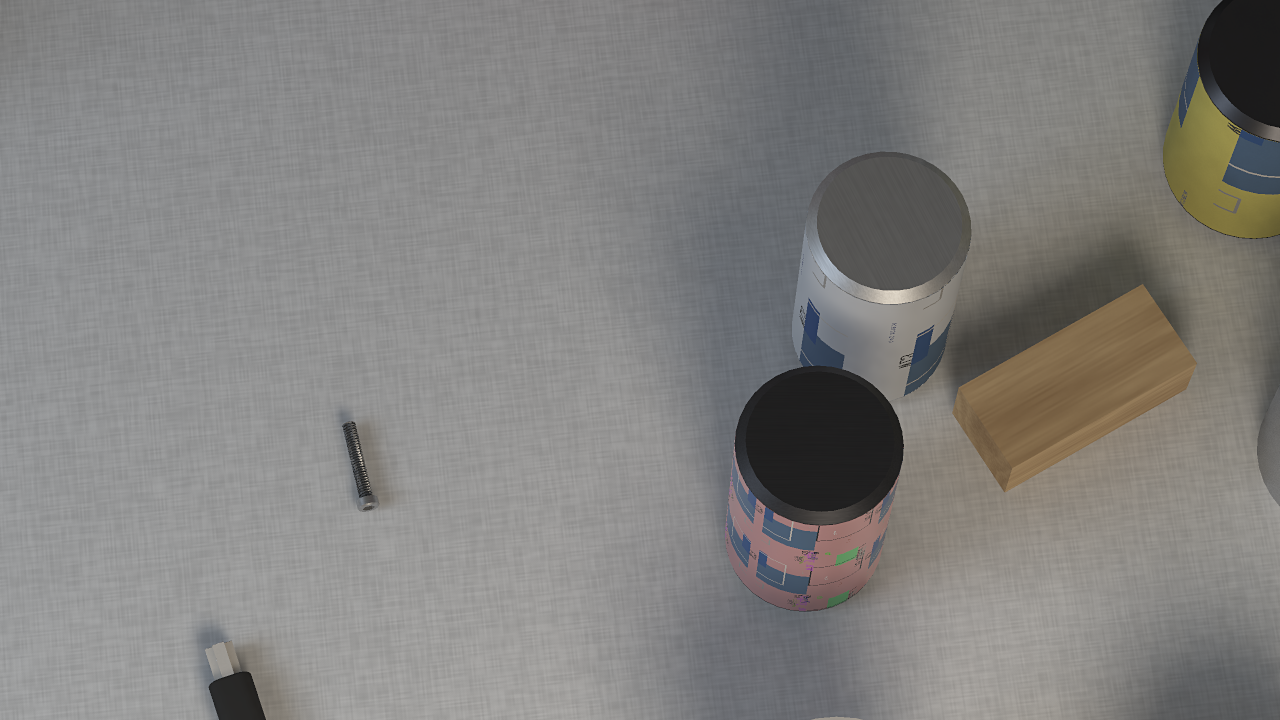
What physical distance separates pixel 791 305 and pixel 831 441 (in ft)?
0.530

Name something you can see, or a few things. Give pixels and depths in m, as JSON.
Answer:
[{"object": "can", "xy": [881, 270], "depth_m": 1.534}]

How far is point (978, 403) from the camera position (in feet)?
5.286

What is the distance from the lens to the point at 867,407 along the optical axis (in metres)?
1.513

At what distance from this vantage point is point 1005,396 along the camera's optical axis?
161.2 centimetres

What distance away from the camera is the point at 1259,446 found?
1.632 m

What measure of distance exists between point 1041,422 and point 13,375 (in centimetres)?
43.4

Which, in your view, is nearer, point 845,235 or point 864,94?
point 845,235

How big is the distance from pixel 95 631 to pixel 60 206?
193 millimetres

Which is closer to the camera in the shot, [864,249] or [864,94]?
[864,249]

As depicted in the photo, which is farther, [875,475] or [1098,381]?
[1098,381]

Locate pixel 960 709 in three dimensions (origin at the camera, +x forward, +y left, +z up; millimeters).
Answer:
(1596, -132, -144)

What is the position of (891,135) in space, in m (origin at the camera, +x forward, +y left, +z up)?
(1.688, -0.110, 0.098)

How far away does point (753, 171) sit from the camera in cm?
168.1

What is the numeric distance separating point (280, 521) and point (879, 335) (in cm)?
26.5

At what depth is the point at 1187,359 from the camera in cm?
161.9

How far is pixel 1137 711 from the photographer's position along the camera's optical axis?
1.597 metres

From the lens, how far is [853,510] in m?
1.500
